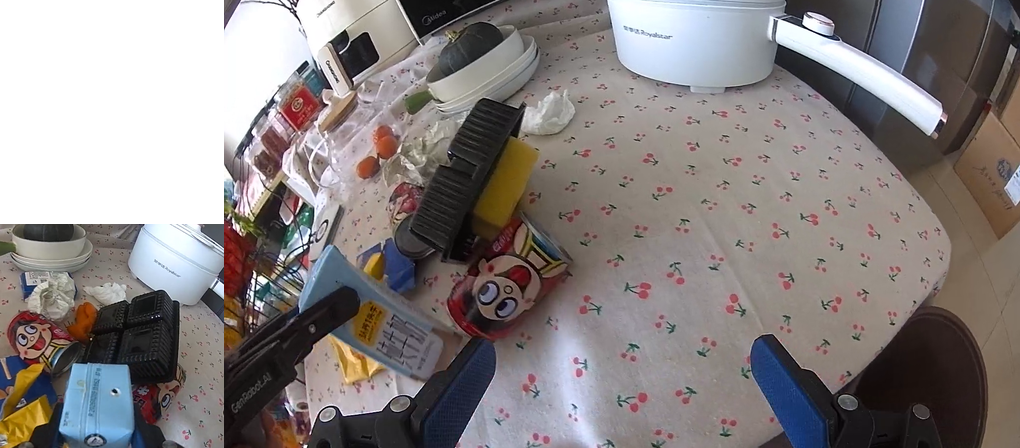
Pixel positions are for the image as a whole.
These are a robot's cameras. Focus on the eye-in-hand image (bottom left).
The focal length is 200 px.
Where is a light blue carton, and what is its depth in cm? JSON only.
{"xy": [97, 411], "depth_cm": 10.2}
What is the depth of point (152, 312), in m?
0.21
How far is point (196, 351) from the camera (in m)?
0.35
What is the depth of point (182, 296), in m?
0.42
